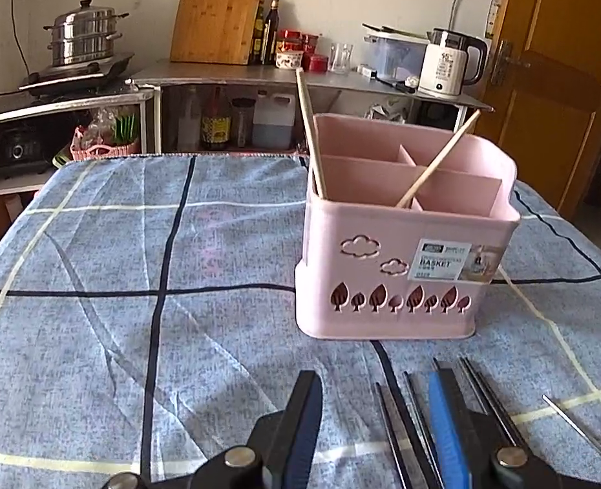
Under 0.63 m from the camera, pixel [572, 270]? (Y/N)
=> Y.
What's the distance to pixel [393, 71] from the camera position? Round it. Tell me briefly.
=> 1.4 m, roughly.
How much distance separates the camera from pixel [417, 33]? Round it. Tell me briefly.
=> Around 1.5 m.
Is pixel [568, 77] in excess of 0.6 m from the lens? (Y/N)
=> Y.
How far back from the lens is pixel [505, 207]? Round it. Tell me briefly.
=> Estimated at 0.3 m.
